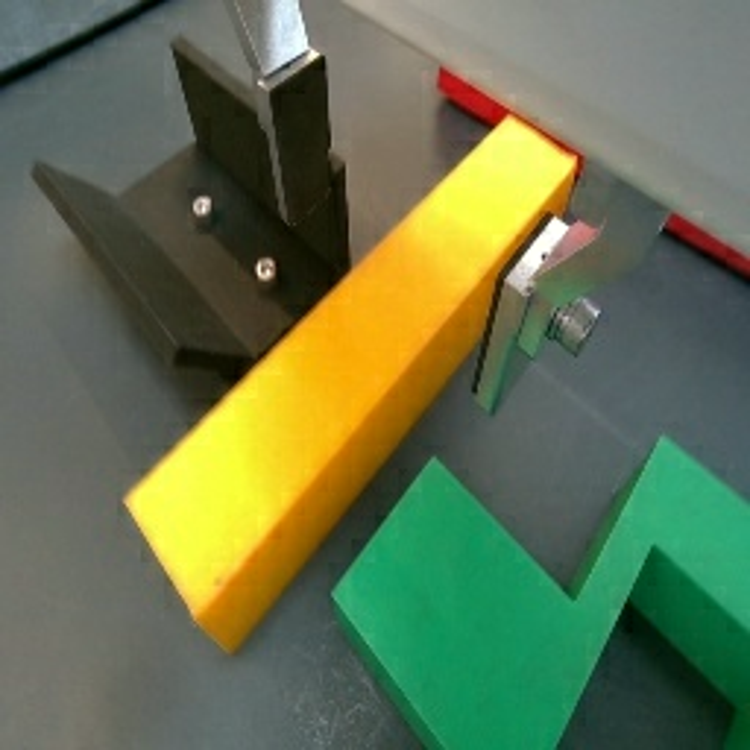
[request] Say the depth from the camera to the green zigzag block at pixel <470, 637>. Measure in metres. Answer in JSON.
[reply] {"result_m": 0.12}
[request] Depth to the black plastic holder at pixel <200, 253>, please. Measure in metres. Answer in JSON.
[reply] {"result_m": 0.22}
